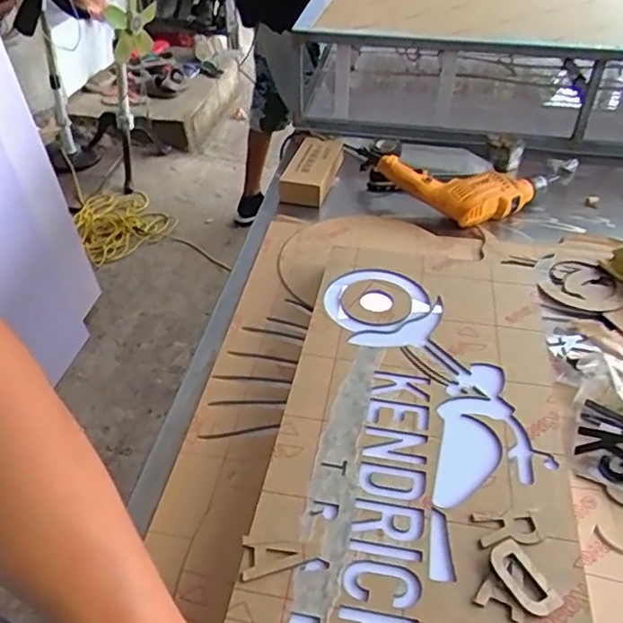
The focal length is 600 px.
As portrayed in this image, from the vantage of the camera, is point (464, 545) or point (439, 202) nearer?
point (464, 545)

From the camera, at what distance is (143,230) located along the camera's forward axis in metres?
2.37

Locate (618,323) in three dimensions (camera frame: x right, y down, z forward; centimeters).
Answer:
(44.8, 1.8, 87.6)

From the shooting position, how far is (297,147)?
1.34 meters

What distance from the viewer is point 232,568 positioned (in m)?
0.58

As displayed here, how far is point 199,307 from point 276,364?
1240mm

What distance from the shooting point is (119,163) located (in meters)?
2.74

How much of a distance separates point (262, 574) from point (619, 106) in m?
1.78

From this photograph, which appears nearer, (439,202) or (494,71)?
(439,202)

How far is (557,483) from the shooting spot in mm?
614

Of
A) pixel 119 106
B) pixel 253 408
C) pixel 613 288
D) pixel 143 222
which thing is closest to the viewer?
pixel 253 408

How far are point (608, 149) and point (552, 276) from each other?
1.895 ft

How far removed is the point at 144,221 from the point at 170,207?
0.20m

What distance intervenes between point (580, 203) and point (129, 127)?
212.9 cm

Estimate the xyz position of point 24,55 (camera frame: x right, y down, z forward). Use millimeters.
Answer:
(-1185, -1059, 2486)

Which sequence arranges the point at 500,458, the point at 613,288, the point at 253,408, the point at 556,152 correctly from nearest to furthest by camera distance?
the point at 500,458
the point at 253,408
the point at 613,288
the point at 556,152

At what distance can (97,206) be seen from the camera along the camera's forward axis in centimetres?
246.8

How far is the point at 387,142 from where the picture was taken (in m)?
1.31

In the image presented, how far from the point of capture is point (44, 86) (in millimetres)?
2545

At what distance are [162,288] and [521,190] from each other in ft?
4.51

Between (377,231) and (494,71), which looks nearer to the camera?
(377,231)

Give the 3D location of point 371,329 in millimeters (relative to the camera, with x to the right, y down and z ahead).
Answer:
(80, 25, 802)

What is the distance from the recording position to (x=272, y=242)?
1000 mm
